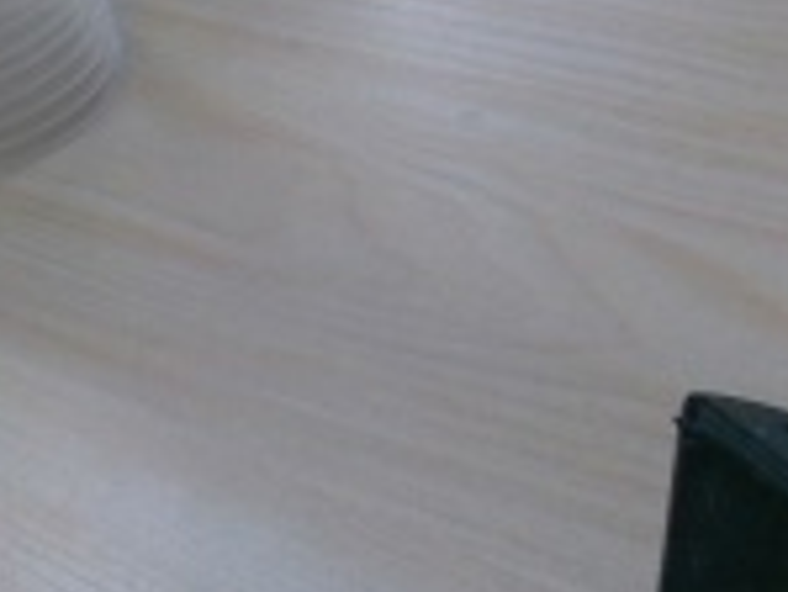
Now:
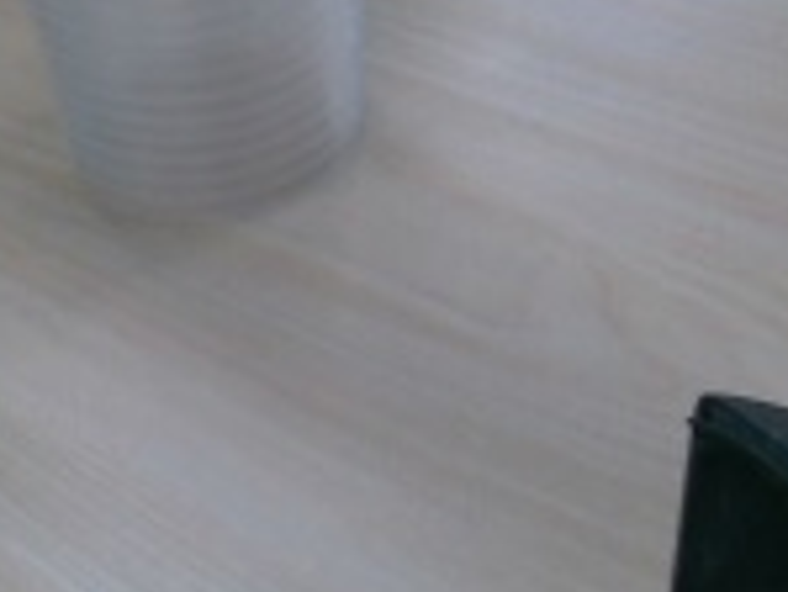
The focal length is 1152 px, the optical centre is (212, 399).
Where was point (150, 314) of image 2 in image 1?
out of view
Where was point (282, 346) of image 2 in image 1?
[44, 288]
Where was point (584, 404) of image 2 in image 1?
[324, 305]
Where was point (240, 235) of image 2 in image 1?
[9, 187]
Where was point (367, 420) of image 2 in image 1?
[120, 347]
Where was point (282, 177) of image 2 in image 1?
[43, 124]
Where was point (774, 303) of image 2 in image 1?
[508, 185]
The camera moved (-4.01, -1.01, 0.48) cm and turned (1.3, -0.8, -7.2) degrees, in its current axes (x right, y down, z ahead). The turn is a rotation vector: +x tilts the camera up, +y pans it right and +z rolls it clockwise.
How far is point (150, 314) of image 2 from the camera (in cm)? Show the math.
Match in image 1: out of view, so can't triangulate
Depth ≈ 23.0 cm
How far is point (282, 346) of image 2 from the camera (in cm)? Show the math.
Match in image 1: (44, 288)
Lens distortion: small
Without the rotation = (44, 288) rotated by (-1.3, 0.8, 7.2) degrees = (74, 295)
Disparity in x = 74 - 282 = -208 px
Pixels from centre = 74 - 212 = -138 px
Depth = (focal length * move right - pixels from centre * move ahead) / disparity = (1152 * (-4.01) - (-138) * 0.48) / (-208) = (-4619.52 - (-66.24)) / (-208) = -4553.28 / (-208) = 21.9 cm
